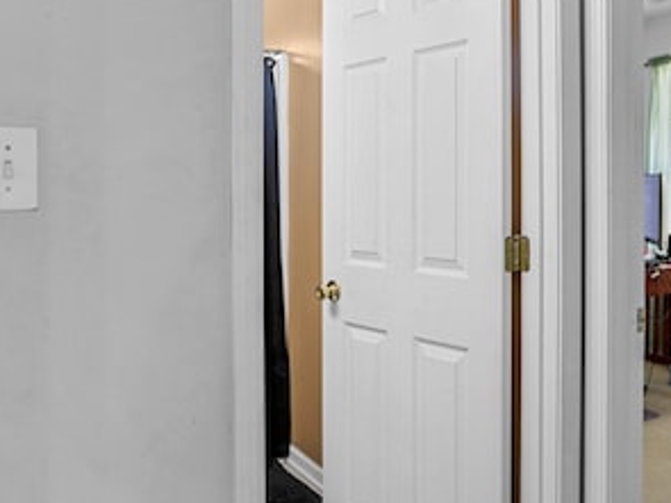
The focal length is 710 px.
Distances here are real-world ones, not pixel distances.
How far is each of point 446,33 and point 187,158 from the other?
93 centimetres

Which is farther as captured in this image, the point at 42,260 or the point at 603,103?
the point at 603,103

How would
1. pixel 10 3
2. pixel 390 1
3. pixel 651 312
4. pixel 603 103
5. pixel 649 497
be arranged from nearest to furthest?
pixel 10 3, pixel 603 103, pixel 390 1, pixel 649 497, pixel 651 312

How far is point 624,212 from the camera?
160 centimetres

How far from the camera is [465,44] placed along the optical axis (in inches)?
70.3

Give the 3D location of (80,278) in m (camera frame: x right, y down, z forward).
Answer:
(-0.39, 0.04, 1.13)

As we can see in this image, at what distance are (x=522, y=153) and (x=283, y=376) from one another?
171 centimetres

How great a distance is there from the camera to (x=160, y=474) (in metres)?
1.19

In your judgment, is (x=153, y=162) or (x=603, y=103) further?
(x=603, y=103)

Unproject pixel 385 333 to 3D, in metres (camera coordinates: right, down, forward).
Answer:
(0.15, 0.23, 2.06)

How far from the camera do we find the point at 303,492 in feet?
9.76

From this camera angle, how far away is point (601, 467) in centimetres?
163

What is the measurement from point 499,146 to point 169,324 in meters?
0.93

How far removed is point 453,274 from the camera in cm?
185

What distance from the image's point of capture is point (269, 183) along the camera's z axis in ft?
10.8

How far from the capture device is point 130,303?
1161 mm

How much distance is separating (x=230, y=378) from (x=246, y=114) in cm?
45

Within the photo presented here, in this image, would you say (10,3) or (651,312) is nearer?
(10,3)

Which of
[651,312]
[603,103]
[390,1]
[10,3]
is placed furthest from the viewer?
[651,312]

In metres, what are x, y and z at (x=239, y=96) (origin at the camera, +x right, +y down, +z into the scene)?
(-0.16, -0.27, 1.22)

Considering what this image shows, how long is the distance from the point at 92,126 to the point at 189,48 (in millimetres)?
205

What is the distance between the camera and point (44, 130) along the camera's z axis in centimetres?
110

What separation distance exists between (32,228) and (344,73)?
1.29 metres
